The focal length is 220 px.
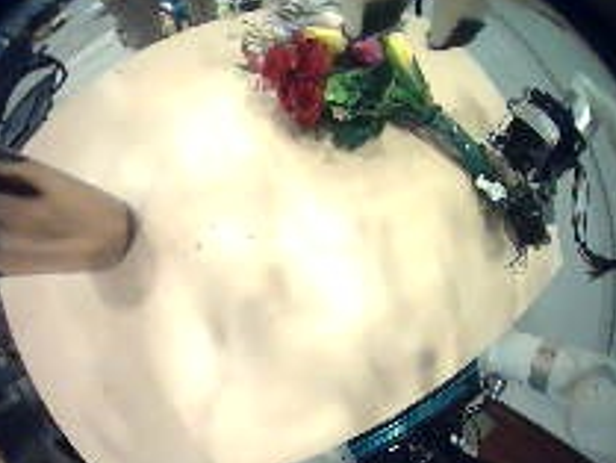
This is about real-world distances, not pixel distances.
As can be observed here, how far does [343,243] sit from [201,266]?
7.04 inches

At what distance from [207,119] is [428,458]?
78.9 cm

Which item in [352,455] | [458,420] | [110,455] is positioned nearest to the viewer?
[110,455]

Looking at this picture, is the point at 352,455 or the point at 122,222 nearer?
the point at 122,222

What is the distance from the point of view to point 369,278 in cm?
28.7

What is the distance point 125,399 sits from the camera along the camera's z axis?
7.19 inches

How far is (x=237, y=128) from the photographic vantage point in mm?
292

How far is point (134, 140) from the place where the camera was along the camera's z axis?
26.6 centimetres

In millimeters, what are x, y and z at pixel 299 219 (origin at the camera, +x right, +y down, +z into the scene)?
(-11, -15, 281)

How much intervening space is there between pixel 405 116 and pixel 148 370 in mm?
504

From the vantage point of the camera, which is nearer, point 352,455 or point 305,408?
point 305,408

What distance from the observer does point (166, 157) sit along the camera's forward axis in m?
0.266

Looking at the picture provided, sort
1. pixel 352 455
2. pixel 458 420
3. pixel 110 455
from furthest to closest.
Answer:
pixel 458 420
pixel 352 455
pixel 110 455

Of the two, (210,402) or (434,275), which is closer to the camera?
(210,402)

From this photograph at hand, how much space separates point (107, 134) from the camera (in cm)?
26.2

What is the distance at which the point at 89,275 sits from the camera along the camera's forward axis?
21.2 centimetres

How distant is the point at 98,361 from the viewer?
186mm

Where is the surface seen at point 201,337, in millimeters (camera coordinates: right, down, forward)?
(-130, 125, 228)

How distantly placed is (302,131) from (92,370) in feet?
1.494

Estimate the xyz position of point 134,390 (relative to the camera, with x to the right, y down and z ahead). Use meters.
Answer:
(-0.240, 0.203, 0.190)

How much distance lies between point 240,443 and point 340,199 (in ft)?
1.224

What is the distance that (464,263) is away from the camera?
328 mm

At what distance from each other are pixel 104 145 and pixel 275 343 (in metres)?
0.391
